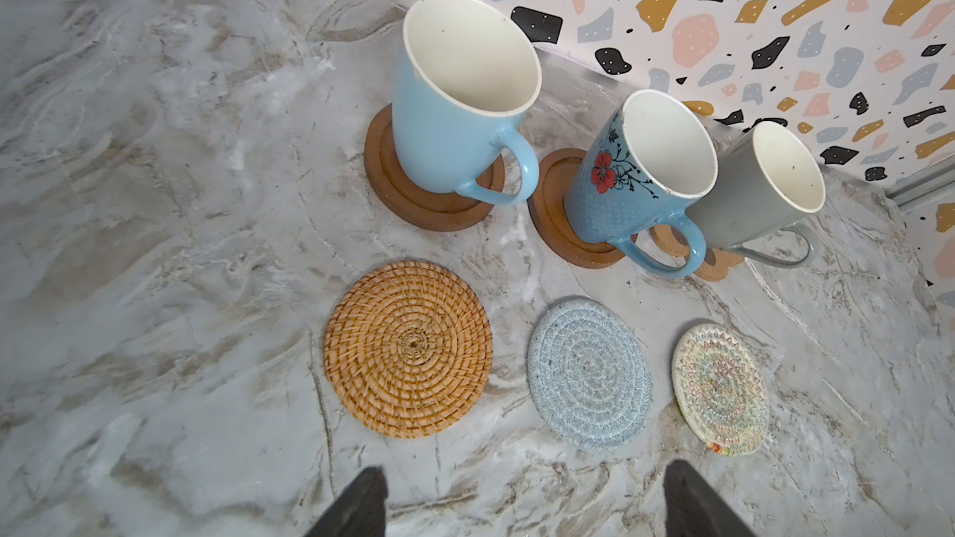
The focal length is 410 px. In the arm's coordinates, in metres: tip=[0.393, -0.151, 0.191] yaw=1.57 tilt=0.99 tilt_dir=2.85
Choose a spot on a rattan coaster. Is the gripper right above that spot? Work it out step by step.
Rattan coaster: at (407, 348)
Going straight down, the gripper lands at: (395, 487)
Gap right in the picture ≈ -0.003 m
Gap up in the picture ≈ 0.075 m
Picture right, in the arm's axes = (cos(yaw), sin(yaw)) = (cos(1.57), sin(1.57)) = (0.001, 1.000)
Picture up, in the arm's axes = (-sin(yaw), cos(yaw)) = (-1.000, 0.001)
Move = gap right × picture right + gap up × picture up = -0.003 × (0.001, 1.000) + 0.075 × (-1.000, 0.001) = (-0.075, -0.003) m
New position = tip + move = (0.393, -0.151) + (-0.075, -0.003) = (0.318, -0.154) m
Distance to move = √((-0.075)² + (-0.003)²) = 0.075 m
Lined up (within 0.02 m)? 0.075 ≥ 0.02, so no
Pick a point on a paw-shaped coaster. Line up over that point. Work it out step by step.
Paw-shaped coaster: at (719, 265)
Going straight down, the gripper lands at: (395, 487)
Gap right in the picture ≈ 0.294 m
Gap up in the picture ≈ 0.182 m
Picture right, in the arm's axes = (cos(yaw), sin(yaw)) = (cos(1.57), sin(1.57)) = (0.001, 1.000)
Picture up, in the arm's axes = (-sin(yaw), cos(yaw)) = (-1.000, 0.001)
Move = gap right × picture right + gap up × picture up = 0.294 × (0.001, 1.000) + 0.182 × (-1.000, 0.001) = (-0.182, 0.294) m
New position = tip + move = (0.393, -0.151) + (-0.182, 0.294) = (0.211, 0.143) m
Distance to move = √((-0.182)² + 0.294²) = 0.346 m
Lined up before the move (within 0.02 m)? 0.346 ≥ 0.02, so no
